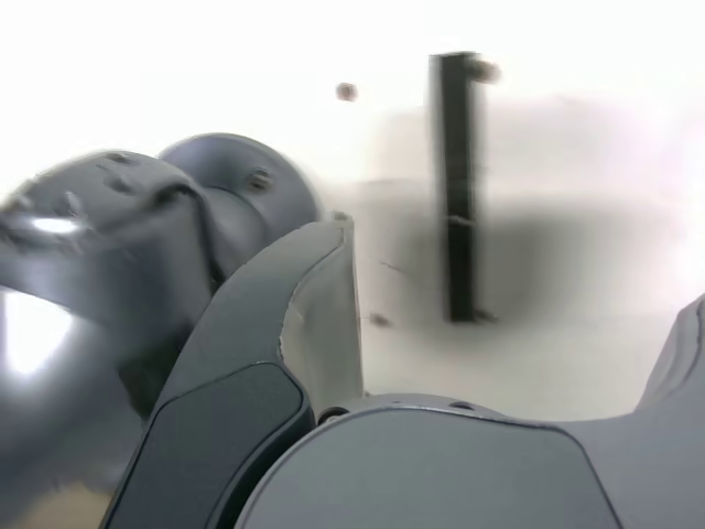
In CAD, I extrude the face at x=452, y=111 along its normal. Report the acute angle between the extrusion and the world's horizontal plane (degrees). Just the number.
90
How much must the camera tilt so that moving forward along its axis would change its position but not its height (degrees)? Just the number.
60
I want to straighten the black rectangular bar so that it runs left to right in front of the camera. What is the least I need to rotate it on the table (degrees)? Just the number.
82
